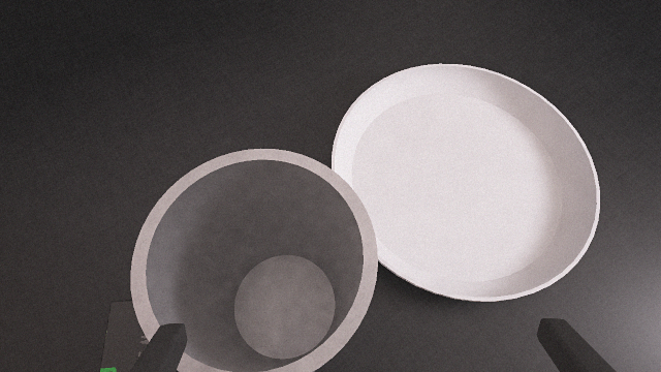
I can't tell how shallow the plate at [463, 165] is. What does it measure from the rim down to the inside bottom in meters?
0.016
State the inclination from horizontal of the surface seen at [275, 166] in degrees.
89
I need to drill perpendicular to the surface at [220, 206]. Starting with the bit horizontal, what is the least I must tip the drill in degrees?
2
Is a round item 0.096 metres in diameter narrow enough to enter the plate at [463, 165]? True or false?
True
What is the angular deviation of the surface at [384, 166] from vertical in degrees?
90
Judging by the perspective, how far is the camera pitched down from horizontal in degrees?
64
